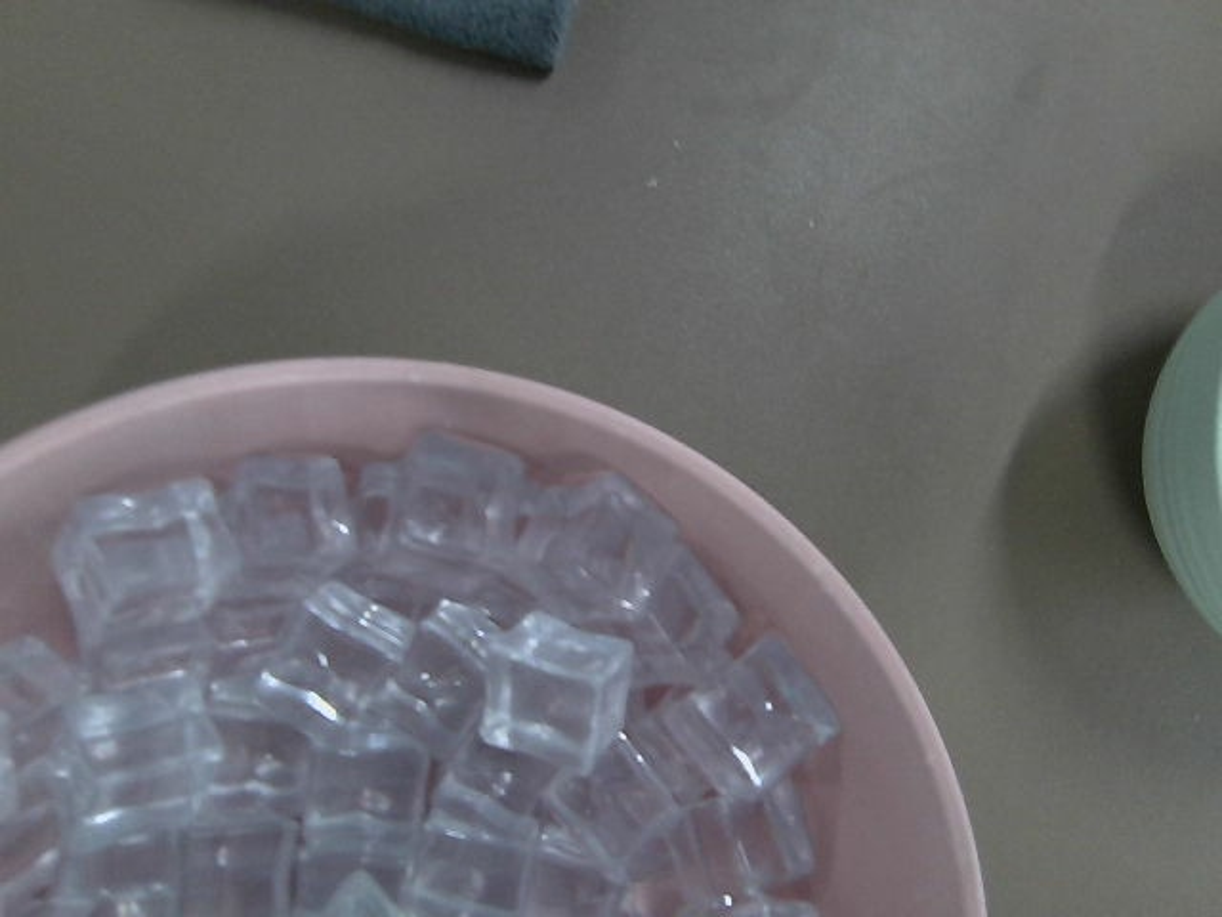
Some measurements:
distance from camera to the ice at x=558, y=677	17 centimeters
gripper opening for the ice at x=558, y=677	3 centimeters
